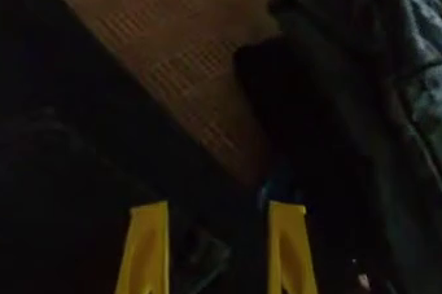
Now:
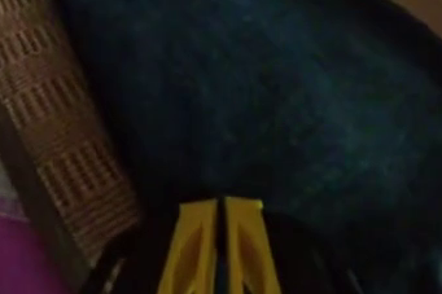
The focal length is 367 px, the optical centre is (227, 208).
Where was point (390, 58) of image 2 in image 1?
out of view
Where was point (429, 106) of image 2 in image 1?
out of view
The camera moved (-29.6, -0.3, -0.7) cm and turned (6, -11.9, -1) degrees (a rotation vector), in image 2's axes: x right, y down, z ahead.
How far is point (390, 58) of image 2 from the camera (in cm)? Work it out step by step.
In image 1: out of view, so can't triangulate
Estimated depth ≈ 30.2 cm
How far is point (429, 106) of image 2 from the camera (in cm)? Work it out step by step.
In image 1: out of view, so can't triangulate
Estimated depth ≈ 28.3 cm
